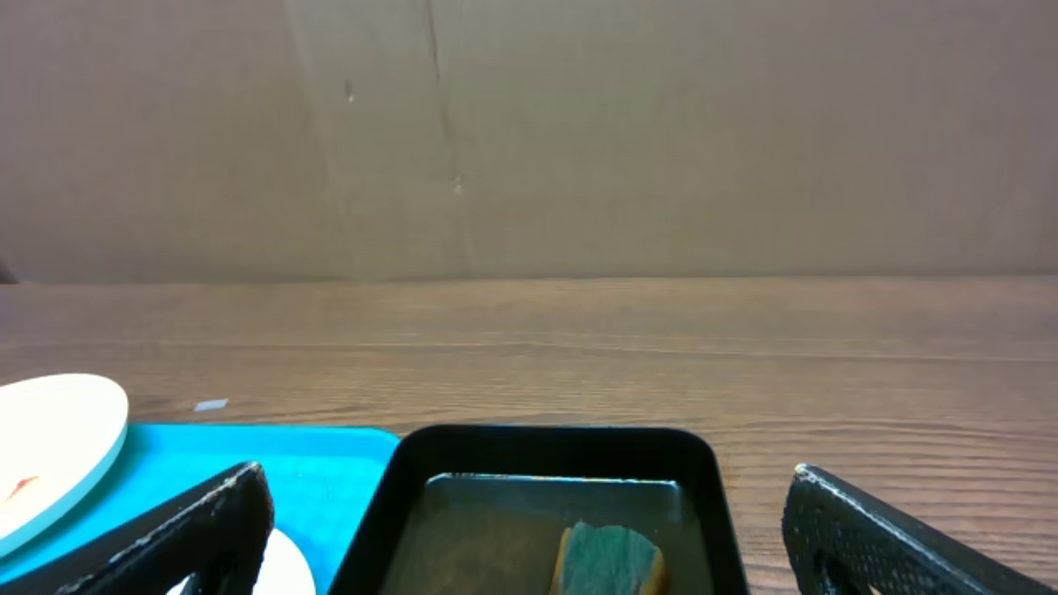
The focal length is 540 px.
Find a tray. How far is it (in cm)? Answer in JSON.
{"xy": [321, 461], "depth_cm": 37.2}
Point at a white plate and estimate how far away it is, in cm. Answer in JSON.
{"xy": [63, 412], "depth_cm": 40.4}
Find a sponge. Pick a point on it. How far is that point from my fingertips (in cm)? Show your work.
Where the fingertips would meet: at (523, 492), depth ~ 9.5 cm
Sponge: at (612, 562), depth ~ 25.2 cm
Forward = object depth - fingertip depth = 25.2 - 9.5 = 15.7 cm
Right of the fingertips ~ 4.2 cm
Down from the fingertips ~ 9.2 cm
Distance = sqrt(forward**2 + right**2 + down**2) = sqrt(15.7**2 + 4.2**2 + 9.2**2) = 18.7 cm
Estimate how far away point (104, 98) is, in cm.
61.2
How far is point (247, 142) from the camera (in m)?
0.61
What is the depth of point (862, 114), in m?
0.50
